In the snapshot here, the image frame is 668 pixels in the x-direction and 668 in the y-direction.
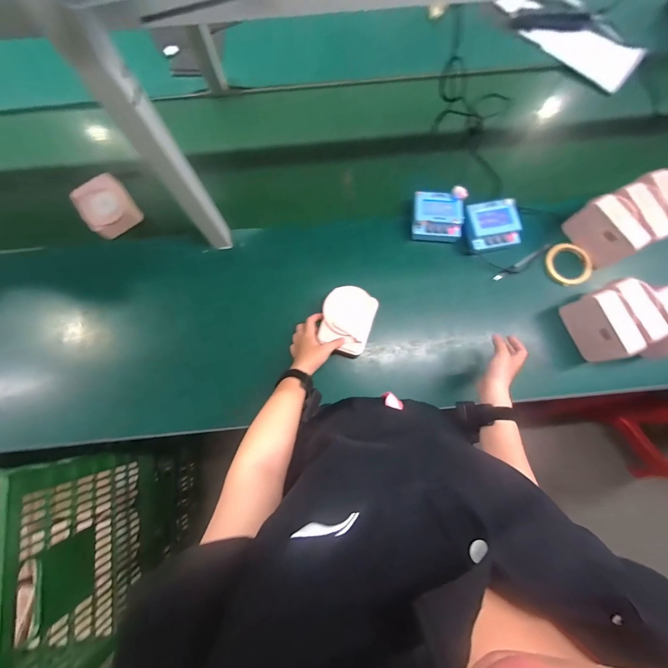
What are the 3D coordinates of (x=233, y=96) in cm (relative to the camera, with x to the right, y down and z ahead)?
(-25.9, -61.7, 79.2)

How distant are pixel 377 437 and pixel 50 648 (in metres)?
0.770

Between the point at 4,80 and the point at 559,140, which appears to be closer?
the point at 559,140

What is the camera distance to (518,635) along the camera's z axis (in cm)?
16.1

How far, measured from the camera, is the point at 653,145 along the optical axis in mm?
832

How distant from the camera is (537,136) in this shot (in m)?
1.022

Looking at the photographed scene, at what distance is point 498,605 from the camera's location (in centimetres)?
17.3

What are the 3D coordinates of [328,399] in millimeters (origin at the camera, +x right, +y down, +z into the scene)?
(-12, 137, 639)

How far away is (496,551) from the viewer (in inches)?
7.25

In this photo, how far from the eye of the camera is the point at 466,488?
0.242m

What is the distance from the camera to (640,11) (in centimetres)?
85.0

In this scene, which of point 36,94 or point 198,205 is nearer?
point 198,205

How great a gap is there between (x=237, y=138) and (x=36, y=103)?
1.265 m

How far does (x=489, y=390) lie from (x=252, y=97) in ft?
2.932

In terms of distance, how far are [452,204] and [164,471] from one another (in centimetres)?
119.2

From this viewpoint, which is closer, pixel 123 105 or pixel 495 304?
pixel 123 105

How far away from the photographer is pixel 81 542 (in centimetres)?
68.0

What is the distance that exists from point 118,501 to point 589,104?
172.0 centimetres

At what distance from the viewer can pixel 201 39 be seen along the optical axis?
69.2 centimetres

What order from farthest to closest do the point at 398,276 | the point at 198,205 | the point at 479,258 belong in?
the point at 398,276, the point at 479,258, the point at 198,205

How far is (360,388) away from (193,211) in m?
0.469

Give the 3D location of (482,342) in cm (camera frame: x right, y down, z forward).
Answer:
(32.0, 1.9, 65.8)

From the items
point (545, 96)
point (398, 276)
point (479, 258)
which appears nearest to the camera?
point (479, 258)
